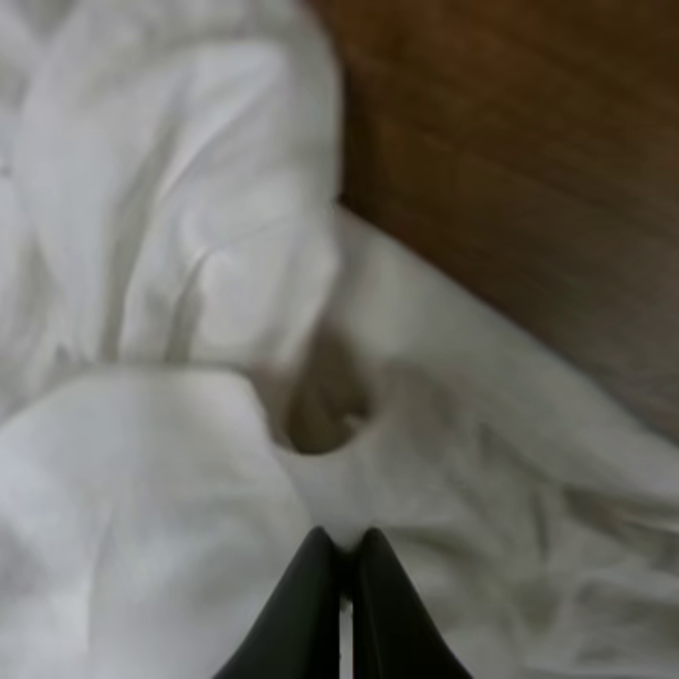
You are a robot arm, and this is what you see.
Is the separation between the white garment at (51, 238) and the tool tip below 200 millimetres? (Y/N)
Y
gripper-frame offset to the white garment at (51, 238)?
left by 62 millimetres / up by 35 millimetres / forward by 53 millimetres
